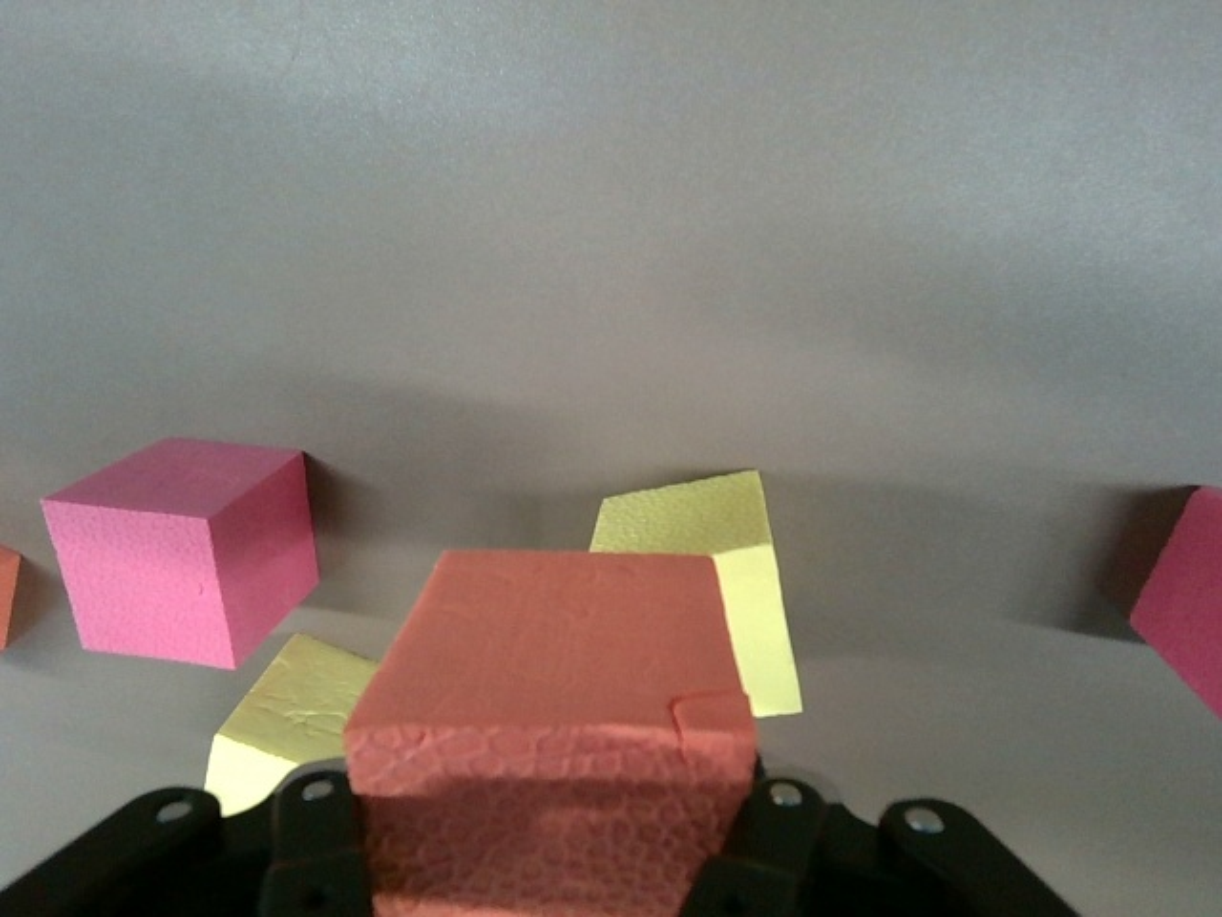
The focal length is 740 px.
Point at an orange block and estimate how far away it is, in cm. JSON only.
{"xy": [10, 558], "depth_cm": 32.2}
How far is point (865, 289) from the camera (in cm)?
24.5
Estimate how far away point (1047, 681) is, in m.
0.29
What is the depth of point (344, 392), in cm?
27.8
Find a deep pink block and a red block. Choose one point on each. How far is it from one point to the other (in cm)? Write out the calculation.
Deep pink block: at (184, 543), depth ≈ 24.0 cm
Red block: at (548, 736), depth ≈ 10.4 cm
Difference in the image plane ≈ 13.2 cm
Depth difference = 24.0 - 10.4 = 13.6 cm
Straight-line distance = √(difference in the image plane² + depth difference²) = √(13.2² + 13.6²) = 19.0 cm
